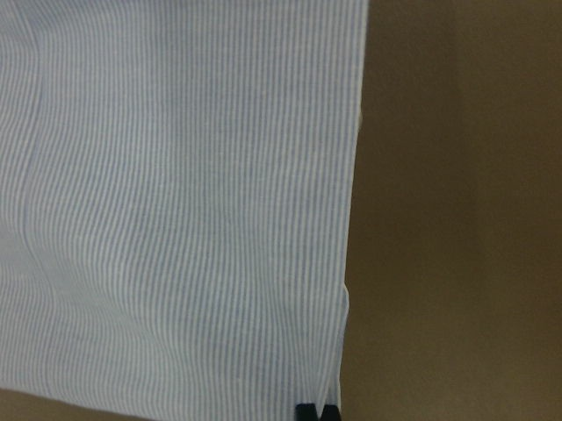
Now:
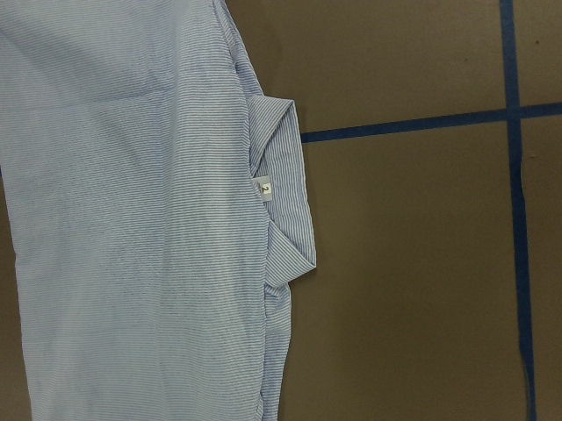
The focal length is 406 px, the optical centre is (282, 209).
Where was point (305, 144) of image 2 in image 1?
out of view
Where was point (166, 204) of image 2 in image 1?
out of view
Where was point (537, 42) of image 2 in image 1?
out of view
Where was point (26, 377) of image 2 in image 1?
out of view
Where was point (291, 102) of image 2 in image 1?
out of view
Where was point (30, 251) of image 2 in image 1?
out of view
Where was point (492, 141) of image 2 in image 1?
out of view
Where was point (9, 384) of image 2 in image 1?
out of view
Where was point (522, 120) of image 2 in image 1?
out of view
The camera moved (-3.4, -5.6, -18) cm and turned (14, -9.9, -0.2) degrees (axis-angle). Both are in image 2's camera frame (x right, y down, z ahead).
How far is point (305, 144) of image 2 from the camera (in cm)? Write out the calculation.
Match in image 1: out of view, so can't triangulate
Estimated depth ≈ 39.7 cm
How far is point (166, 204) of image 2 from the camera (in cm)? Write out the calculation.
Match in image 1: out of view, so can't triangulate
Estimated depth ≈ 42.5 cm
